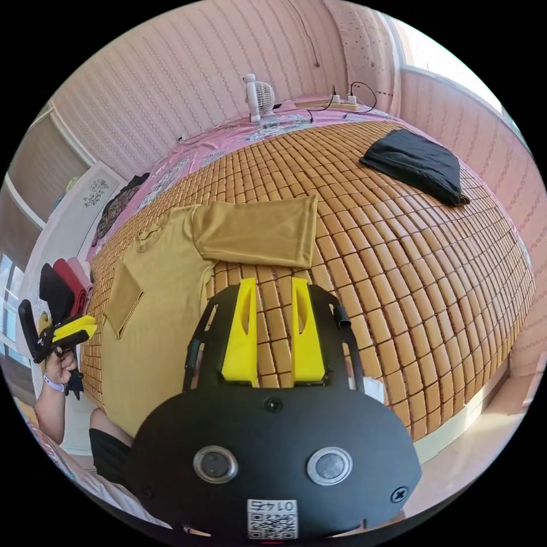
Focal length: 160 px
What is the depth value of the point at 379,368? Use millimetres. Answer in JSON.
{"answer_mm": 150}
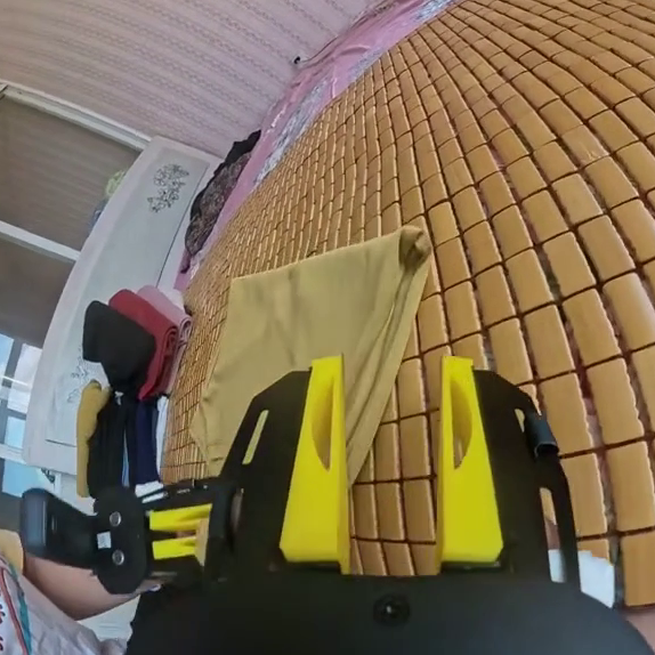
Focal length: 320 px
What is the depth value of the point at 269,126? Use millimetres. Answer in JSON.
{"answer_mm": 1232}
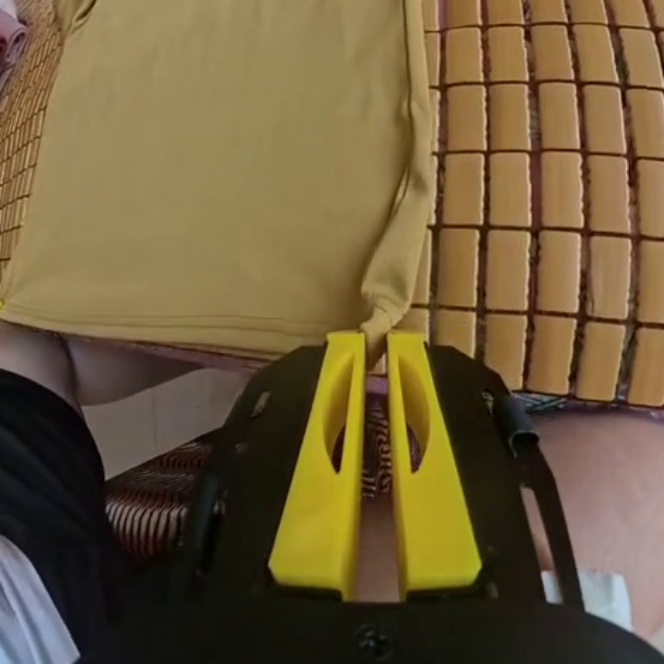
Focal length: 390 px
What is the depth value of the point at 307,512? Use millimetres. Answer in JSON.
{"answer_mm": 68}
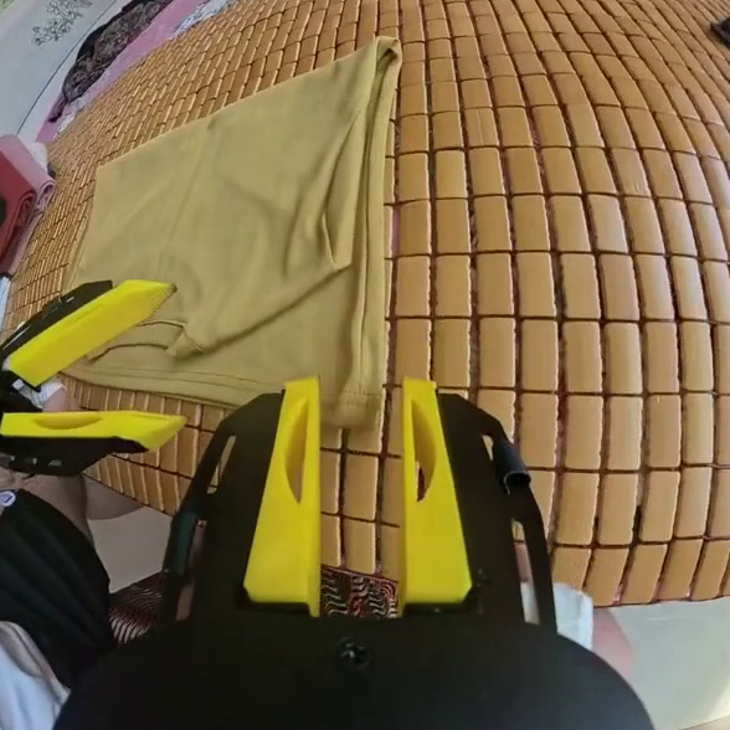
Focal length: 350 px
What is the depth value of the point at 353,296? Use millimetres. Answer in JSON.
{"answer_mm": 225}
